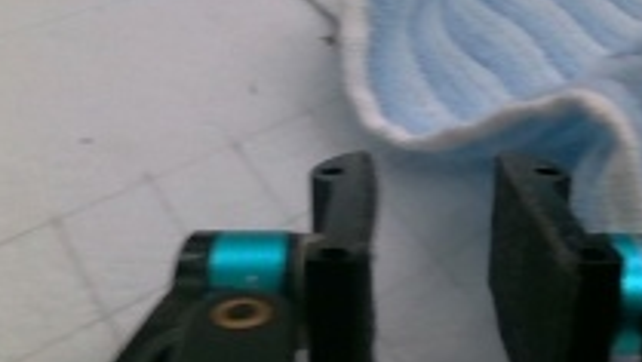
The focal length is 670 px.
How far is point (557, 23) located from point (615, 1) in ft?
0.069

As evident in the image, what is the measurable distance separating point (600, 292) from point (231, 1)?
0.136m

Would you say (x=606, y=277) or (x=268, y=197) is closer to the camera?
(x=606, y=277)

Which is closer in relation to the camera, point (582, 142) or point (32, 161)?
point (582, 142)

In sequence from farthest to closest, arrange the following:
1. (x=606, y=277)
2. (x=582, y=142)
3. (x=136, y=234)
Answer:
1. (x=136, y=234)
2. (x=582, y=142)
3. (x=606, y=277)

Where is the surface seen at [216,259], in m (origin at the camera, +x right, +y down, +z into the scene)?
(-0.012, 0.009, 0.080)

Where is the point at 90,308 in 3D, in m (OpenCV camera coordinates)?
(-0.041, 0.023, 0.123)

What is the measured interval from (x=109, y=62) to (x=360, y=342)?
11.3 centimetres

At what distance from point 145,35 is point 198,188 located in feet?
0.166

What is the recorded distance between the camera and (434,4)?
0.165m

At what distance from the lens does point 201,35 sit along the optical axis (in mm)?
171

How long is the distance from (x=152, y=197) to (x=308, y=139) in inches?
1.43

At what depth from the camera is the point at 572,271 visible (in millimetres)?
71

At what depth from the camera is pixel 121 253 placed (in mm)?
130

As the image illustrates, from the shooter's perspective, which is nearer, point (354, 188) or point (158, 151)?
point (354, 188)

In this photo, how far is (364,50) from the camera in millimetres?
149

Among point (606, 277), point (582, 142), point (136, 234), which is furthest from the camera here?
point (136, 234)

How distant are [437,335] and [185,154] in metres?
0.065

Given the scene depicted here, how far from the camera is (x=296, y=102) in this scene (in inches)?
6.26

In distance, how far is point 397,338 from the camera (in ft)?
0.405

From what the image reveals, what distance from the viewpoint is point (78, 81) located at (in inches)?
6.20

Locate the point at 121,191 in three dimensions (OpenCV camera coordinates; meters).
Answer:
(-0.040, 0.002, 0.139)

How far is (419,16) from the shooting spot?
6.36 inches
